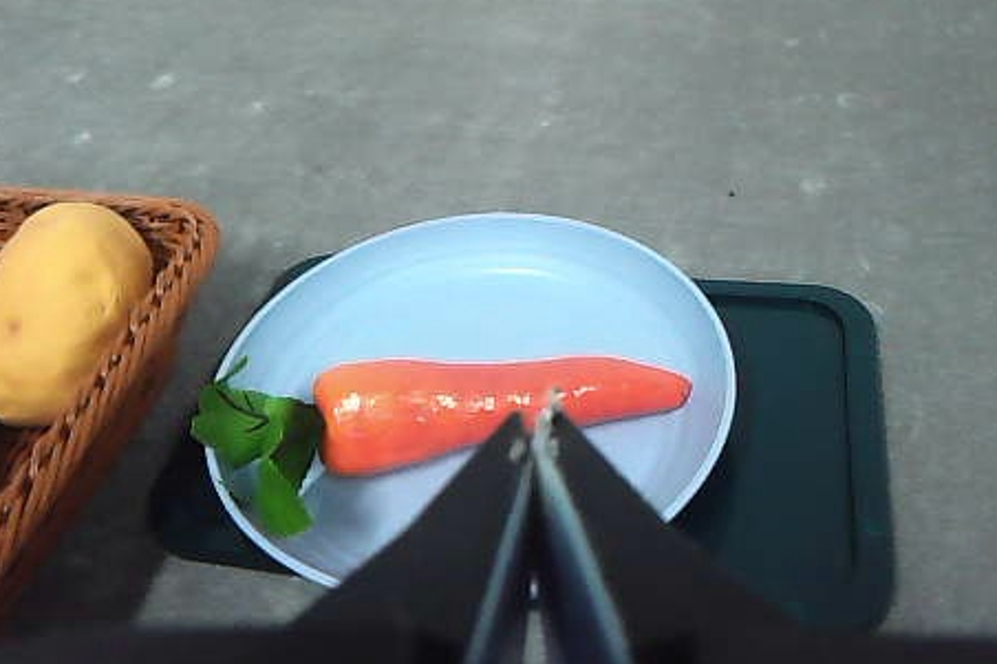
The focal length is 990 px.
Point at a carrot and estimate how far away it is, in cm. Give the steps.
Location: (395, 413)
Opposite edges: (326, 422), (685, 379)
Size in pixels = sqrt((685 - 326)^2 + (422 - 379)^2) = 362 px
True size: about 13.3 cm
Distance = focal length * true size / size in pixels = 990 * 13.3 / 362 = 36.4 cm
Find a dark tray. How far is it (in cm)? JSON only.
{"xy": [788, 512], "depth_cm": 34.8}
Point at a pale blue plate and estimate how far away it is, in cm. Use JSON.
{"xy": [488, 283], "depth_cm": 44.3}
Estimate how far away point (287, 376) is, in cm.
40.4
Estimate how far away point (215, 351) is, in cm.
44.3
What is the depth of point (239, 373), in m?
0.391
